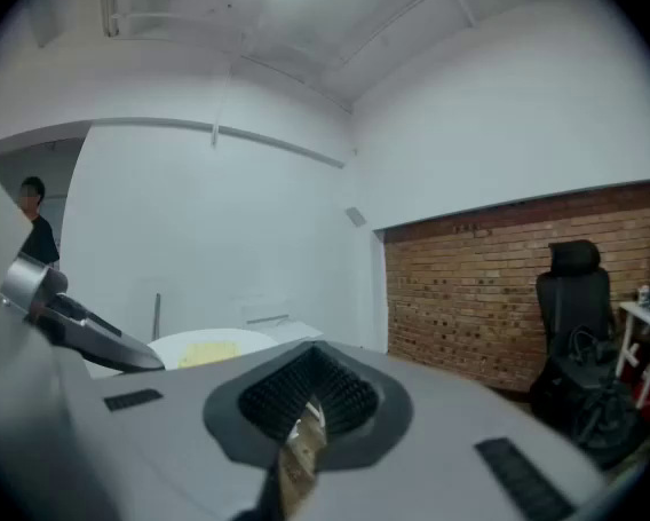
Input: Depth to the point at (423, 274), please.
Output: Approximately 1.385 m.
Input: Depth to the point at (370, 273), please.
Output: Approximately 1.617 m.
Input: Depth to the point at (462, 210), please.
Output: Approximately 1.006 m.
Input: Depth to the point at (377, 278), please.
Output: Approximately 1.638 m.
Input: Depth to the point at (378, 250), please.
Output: Approximately 1.670 m.
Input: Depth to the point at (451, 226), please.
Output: Approximately 1.183 m.
